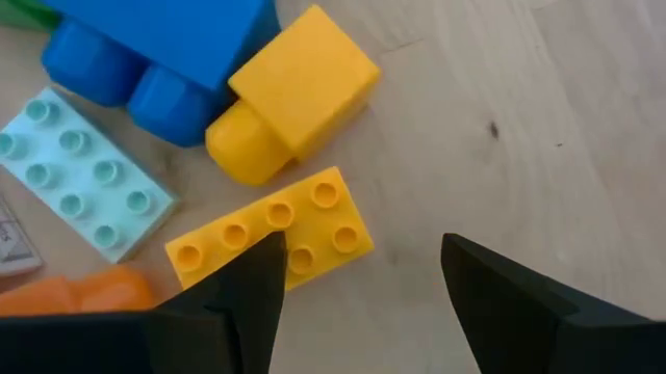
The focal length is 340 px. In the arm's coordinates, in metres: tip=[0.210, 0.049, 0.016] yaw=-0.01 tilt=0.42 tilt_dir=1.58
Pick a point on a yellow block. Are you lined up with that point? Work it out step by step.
Yellow block: pixel (291, 100)
Spot straight below the gripper: (367, 247)
Gap right in the image ≈ -0.022 m
Gap up in the image ≈ 0.044 m
Image right, in the arm's axes = (cos(yaw), sin(yaw)) = (cos(-0.01), sin(-0.01)) = (1.000, -0.010)
Image up, in the arm's axes = (-sin(yaw), cos(yaw)) = (0.010, 1.000)
Move = gap right × image right + gap up × image up = -0.022 × (1.000, -0.010) + 0.044 × (0.010, 1.000) = (-0.022, 0.044) m
Goal = tip + move = (0.210, 0.049) + (-0.022, 0.044) = (0.188, 0.093) m
Length of the move = √((-0.022)² + 0.044²) = 0.049 m
Lined up (within 0.02 m)? 0.049 ≥ 0.02, so no
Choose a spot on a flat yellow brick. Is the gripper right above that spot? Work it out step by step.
Flat yellow brick: pixel (302, 226)
Spot straight below the gripper: (367, 247)
Gap right in the image ≈ -0.021 m
Gap up in the image ≈ 0.007 m
Image right, in the arm's axes = (cos(yaw), sin(yaw)) = (cos(-0.01), sin(-0.01)) = (1.000, -0.010)
Image up, in the arm's axes = (-sin(yaw), cos(yaw)) = (0.010, 1.000)
Move = gap right × image right + gap up × image up = -0.021 × (1.000, -0.010) + 0.007 × (0.010, 1.000) = (-0.021, 0.007) m
Goal = tip + move = (0.210, 0.049) + (-0.021, 0.007) = (0.189, 0.056) m
Length of the move = √((-0.021)² + 0.007²) = 0.022 m
Lined up (within 0.02 m)? 0.022 ≥ 0.02, so no
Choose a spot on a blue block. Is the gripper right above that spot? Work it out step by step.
Blue block: pixel (156, 52)
Spot straight below the gripper: (367, 247)
Gap right in the image ≈ -0.064 m
Gap up in the image ≈ 0.058 m
Image right, in the arm's axes = (cos(yaw), sin(yaw)) = (cos(-0.01), sin(-0.01)) = (1.000, -0.010)
Image up, in the arm's axes = (-sin(yaw), cos(yaw)) = (0.010, 1.000)
Move = gap right × image right + gap up × image up = -0.064 × (1.000, -0.010) + 0.058 × (0.010, 1.000) = (-0.063, 0.059) m
Goal = tip + move = (0.210, 0.049) + (-0.063, 0.059) = (0.147, 0.108) m
Length of the move = √((-0.063)² + 0.059²) = 0.086 m
Lined up (within 0.02 m)? 0.086 ≥ 0.02, so no
